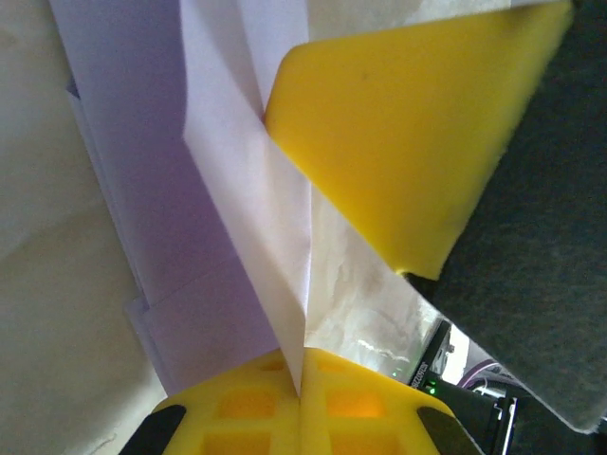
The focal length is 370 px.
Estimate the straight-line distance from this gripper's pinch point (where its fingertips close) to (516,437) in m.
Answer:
0.28

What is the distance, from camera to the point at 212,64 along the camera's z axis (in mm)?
72

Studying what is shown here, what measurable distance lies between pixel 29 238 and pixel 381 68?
63mm

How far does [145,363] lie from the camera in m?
0.09

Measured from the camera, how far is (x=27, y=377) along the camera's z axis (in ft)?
0.22

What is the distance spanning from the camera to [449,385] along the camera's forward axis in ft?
1.11

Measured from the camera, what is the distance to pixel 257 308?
91 millimetres

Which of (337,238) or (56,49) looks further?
(337,238)

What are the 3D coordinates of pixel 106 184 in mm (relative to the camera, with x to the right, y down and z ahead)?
(-37, -9, 73)

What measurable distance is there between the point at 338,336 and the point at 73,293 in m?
0.13

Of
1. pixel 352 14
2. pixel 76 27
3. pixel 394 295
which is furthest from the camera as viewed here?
pixel 394 295

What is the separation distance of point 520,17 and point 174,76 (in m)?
0.06

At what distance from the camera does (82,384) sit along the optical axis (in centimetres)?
7.7

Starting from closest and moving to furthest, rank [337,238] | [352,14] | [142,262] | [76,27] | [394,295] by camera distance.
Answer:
[76,27] → [142,262] → [352,14] → [337,238] → [394,295]

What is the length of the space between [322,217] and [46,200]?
3.83 inches

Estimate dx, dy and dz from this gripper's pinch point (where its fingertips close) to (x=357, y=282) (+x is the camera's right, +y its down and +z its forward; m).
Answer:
(0.029, -0.008, 0.094)

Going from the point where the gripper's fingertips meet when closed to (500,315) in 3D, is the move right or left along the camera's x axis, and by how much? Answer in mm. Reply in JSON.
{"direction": "right", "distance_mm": 24}

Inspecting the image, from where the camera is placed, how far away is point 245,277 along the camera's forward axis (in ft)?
0.29

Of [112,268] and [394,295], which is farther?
[394,295]

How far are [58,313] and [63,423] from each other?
0.02m

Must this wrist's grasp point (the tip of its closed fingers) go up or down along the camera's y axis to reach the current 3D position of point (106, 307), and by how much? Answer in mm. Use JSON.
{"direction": "up", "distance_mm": 18}

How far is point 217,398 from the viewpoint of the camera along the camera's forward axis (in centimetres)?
6.8

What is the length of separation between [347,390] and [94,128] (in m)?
0.07

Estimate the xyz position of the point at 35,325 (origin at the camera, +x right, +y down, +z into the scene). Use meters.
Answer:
(-0.048, 0.017, 0.067)

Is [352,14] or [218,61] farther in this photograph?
[352,14]

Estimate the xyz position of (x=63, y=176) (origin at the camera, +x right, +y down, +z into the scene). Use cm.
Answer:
(-4.2, -1.0, 6.6)

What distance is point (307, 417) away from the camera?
61 mm
